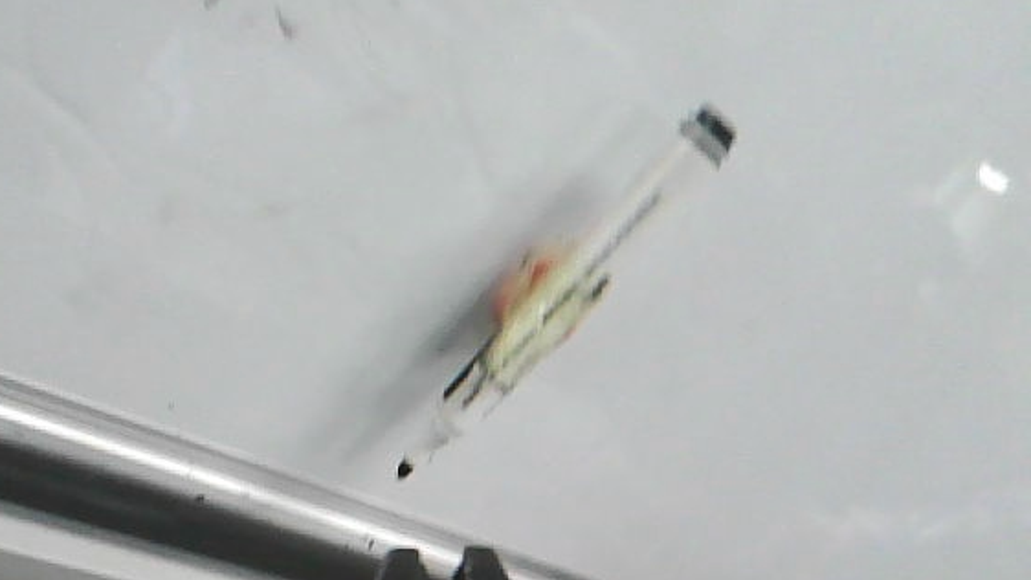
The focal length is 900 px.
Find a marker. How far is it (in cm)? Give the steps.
Pixel: (543, 300)
Edges: (438, 406), (725, 119)
Size in the image = √((725 − 438)² + (406 − 119)²) = 406 px
Actual size ≈ 11.5 cm
Depth = focal length × actual size / size in the image = 900 × 11.5 / 406 = 25.5 cm
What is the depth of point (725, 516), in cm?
35.9
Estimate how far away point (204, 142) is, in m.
0.226
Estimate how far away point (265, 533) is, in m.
0.305
